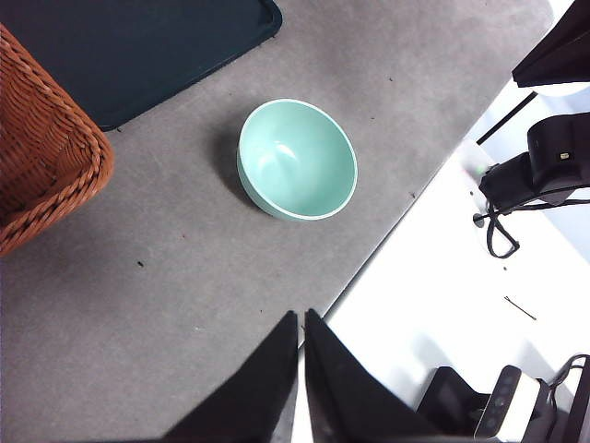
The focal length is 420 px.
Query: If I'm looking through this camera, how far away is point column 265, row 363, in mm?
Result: 90 mm
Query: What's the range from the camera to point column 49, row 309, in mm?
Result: 313 mm
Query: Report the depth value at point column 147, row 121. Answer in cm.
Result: 39.0 cm
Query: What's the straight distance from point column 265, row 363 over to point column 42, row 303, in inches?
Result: 11.4 in
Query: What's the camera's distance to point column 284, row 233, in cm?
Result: 41.9 cm
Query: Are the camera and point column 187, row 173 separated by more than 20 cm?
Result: yes
